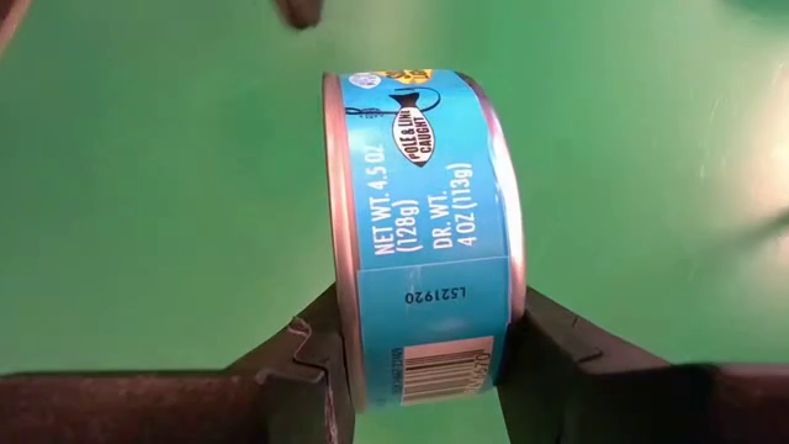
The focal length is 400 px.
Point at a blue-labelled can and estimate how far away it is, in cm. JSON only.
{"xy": [425, 205], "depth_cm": 6.9}
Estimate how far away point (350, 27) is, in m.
0.27
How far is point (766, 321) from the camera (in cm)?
20.3
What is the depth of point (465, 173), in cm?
7.1
